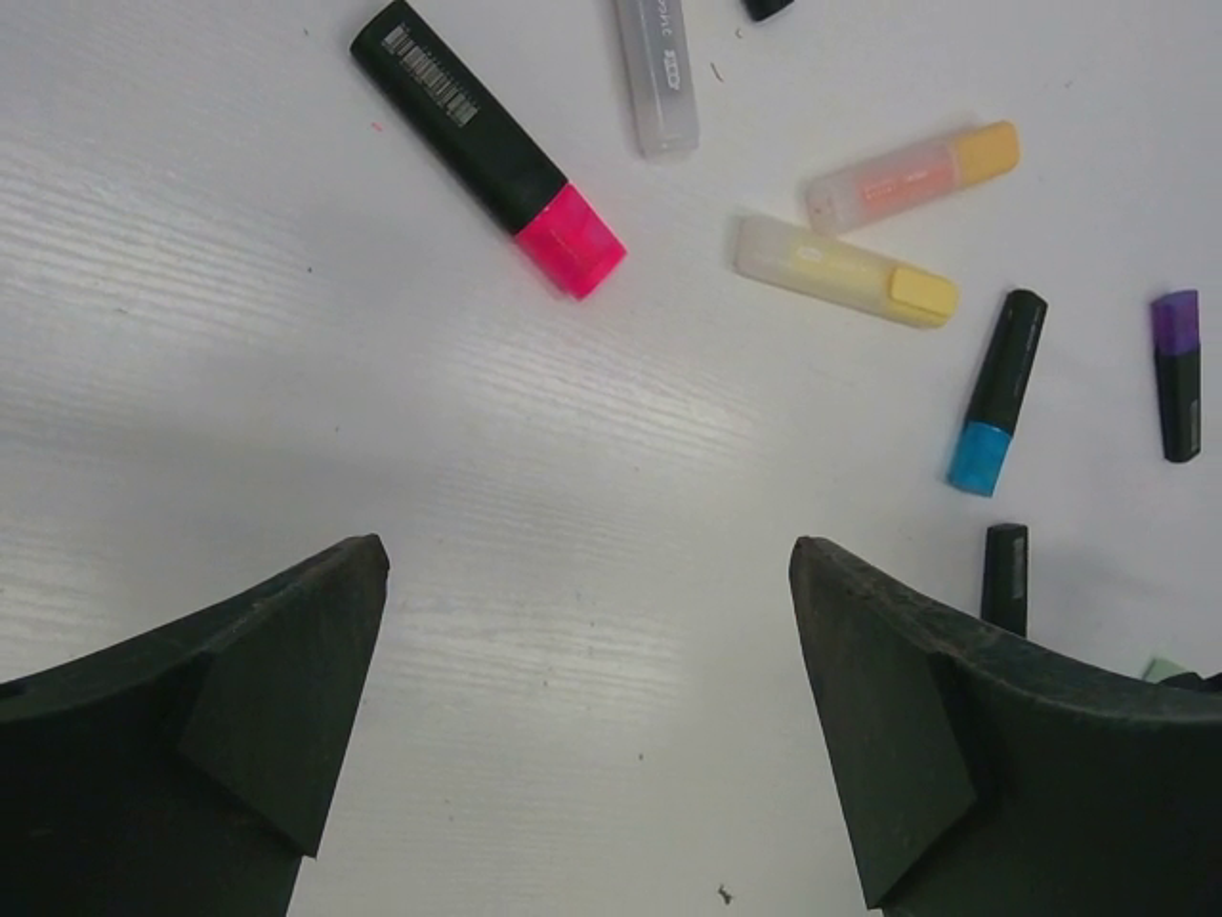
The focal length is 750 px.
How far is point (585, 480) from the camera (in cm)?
28.3
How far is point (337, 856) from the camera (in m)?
0.258
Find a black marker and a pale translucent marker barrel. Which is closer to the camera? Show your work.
Black marker: at (1003, 381), depth ≈ 36.6 cm
Pale translucent marker barrel: at (676, 132), depth ≈ 26.8 cm
Compare the depths: 26.8 < 36.6
Answer: pale translucent marker barrel
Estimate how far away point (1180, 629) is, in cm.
50.1
